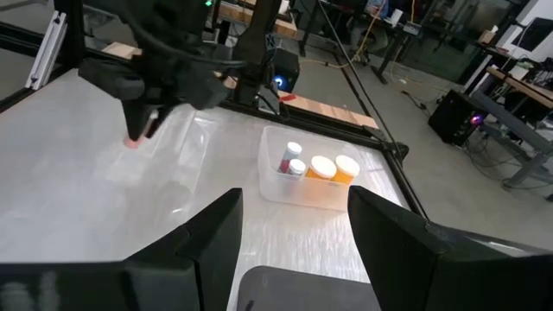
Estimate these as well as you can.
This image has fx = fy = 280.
Input: The point at column 140, row 29 and the point at column 535, row 88: how much farther off is the second one? Report lengths in centimeters. Just the number.
Output: 240.6
Input: Give the depth of the point at column 123, row 205 relative to the camera. Report lengths in centimeters. Just the number.
Output: 36.2
Input: Where along the depth axis is the point at column 340, row 180, counting from the camera? Report lengths in centimeters. Just the number.
Output: 47.1
Input: Given the point at column 551, row 119 and the point at column 42, row 208, return the one farther from the camera.
Output: point at column 551, row 119
Input: How much distance lies between the point at column 551, row 119 and the point at column 382, row 208, point to point? Report lengths in centimeters. Just the number.
Output: 372.8
Input: Distance of the point at column 382, row 208 from the lens? Report lengths in centimeters. Just the number.
Output: 8.8
